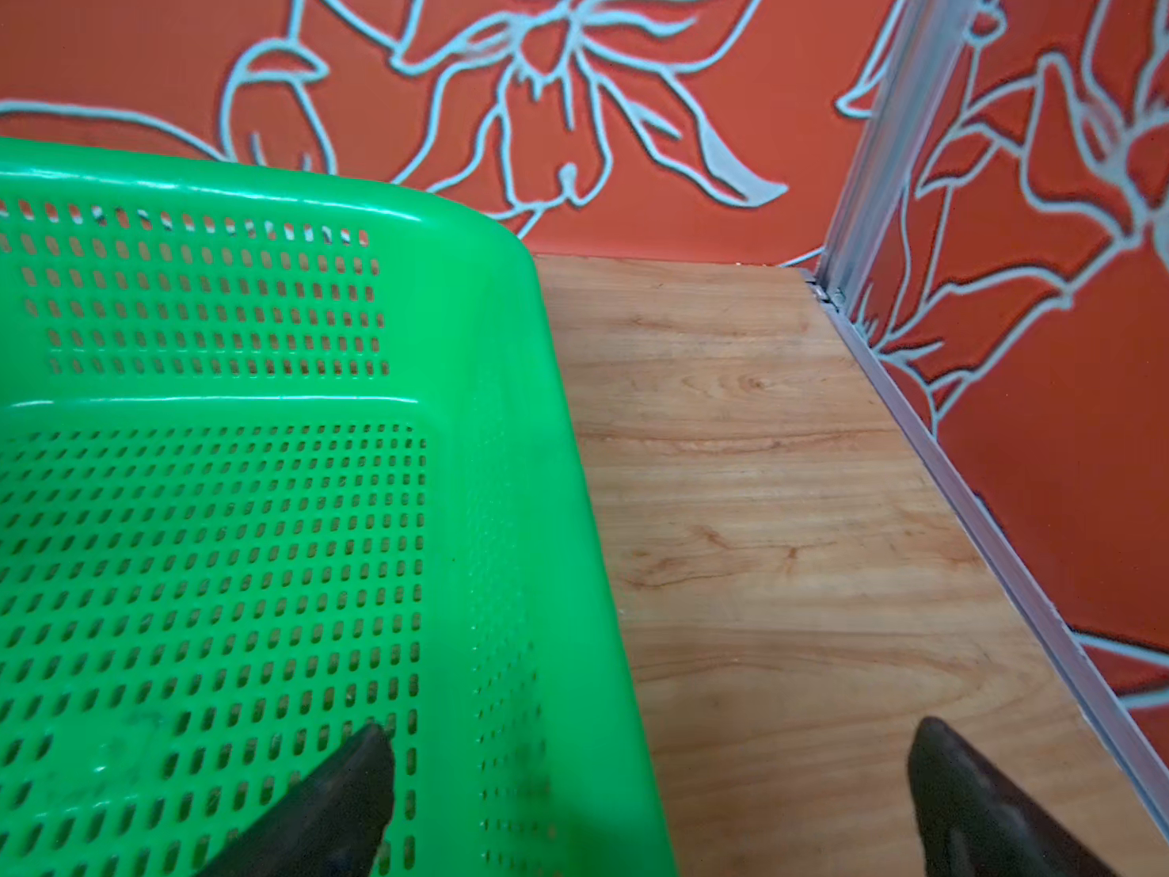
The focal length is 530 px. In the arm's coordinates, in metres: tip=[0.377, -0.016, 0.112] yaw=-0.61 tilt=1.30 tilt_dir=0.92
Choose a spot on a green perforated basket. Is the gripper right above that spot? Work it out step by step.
Green perforated basket: pixel (254, 528)
Going straight down, the gripper lands at: (643, 790)
Offset right in the image ≈ -0.159 m
Offset up in the image ≈ 0.106 m
Image right, in the arm's axes = (cos(yaw), sin(yaw)) = (cos(-0.61), sin(-0.61)) = (0.820, -0.573)
Image up, in the arm's axes = (-sin(yaw), cos(yaw)) = (0.573, 0.820)
Move = offset right × image right + offset up × image up = -0.159 × (0.820, -0.573) + 0.106 × (0.573, 0.820) = (-0.070, 0.178) m
New position = tip + move = (0.377, -0.016) + (-0.070, 0.178) = (0.307, 0.162) m
Length of the move = √((-0.070)² + 0.178²) = 0.191 m
Lined up (within 0.02 m)? 0.191 ≥ 0.02, so no
